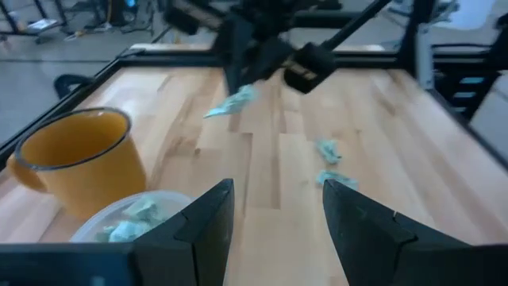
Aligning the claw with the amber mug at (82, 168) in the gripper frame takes 18.0 centimetres to the left and 5.0 centimetres down.
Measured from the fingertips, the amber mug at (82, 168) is 22.7 centimetres away.
